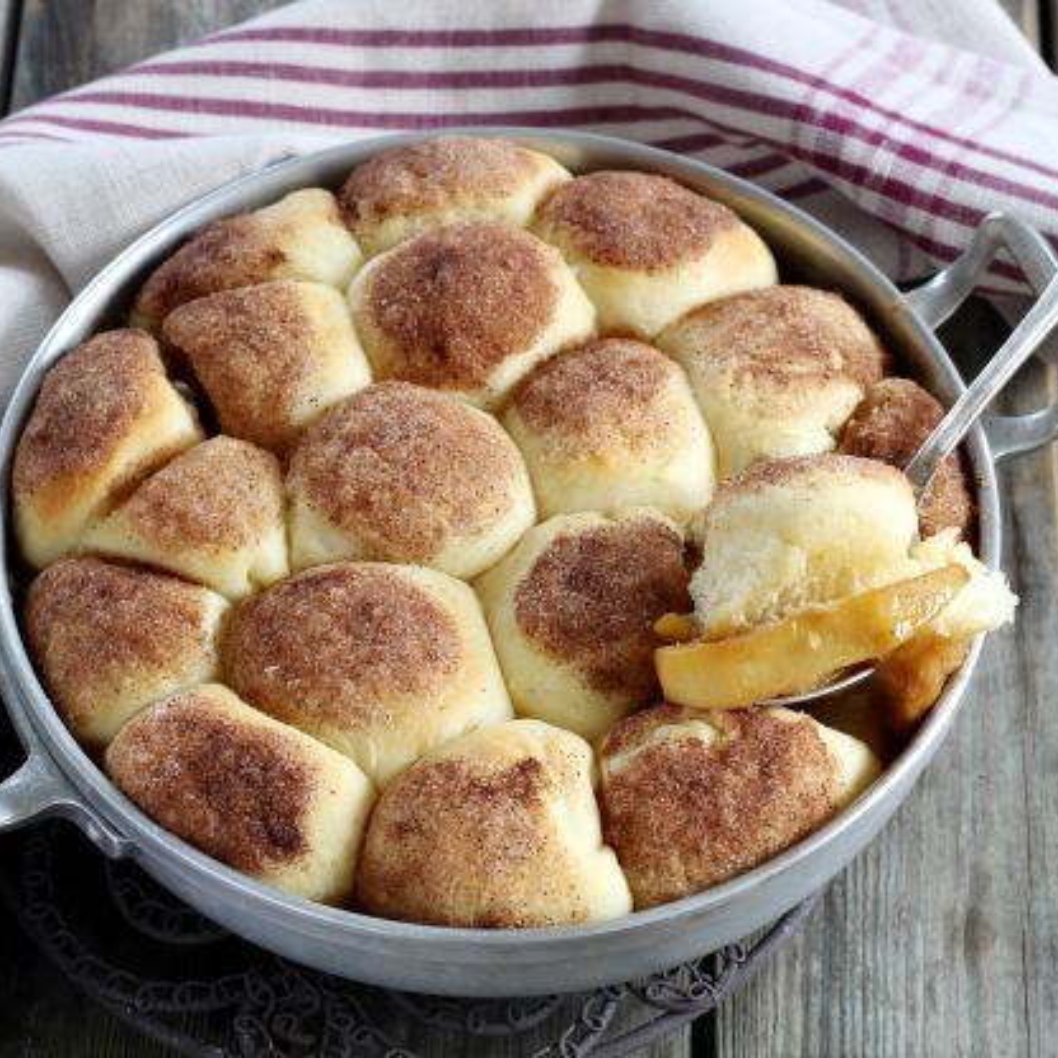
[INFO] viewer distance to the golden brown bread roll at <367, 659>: 675 millimetres
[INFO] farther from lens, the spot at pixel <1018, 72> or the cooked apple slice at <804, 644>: the spot at pixel <1018, 72>
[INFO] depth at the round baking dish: 645 millimetres
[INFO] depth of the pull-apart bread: 702 millimetres
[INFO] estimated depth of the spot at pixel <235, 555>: 703 millimetres
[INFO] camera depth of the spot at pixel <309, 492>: 710 millimetres
